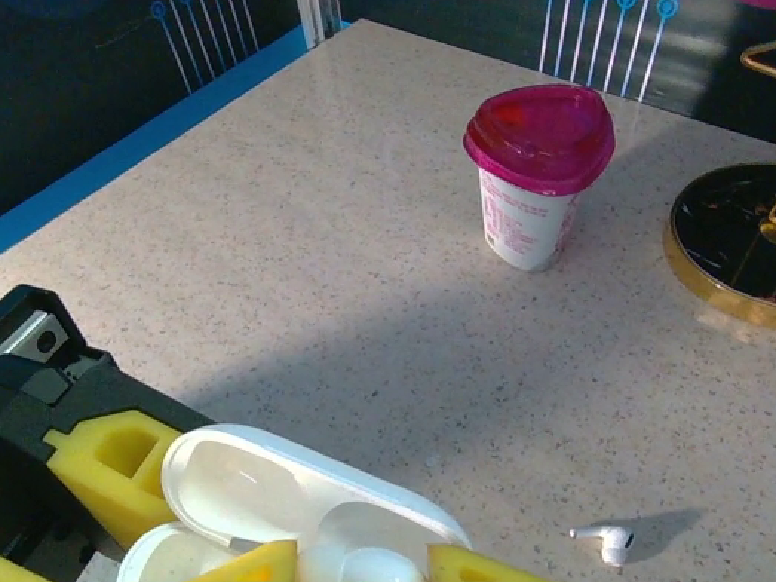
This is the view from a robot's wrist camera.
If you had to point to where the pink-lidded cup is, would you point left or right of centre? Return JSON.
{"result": "right"}
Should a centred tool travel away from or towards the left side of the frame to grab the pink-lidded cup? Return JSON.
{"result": "away from"}
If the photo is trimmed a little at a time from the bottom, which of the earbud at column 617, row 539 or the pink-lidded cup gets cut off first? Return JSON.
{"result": "the earbud"}
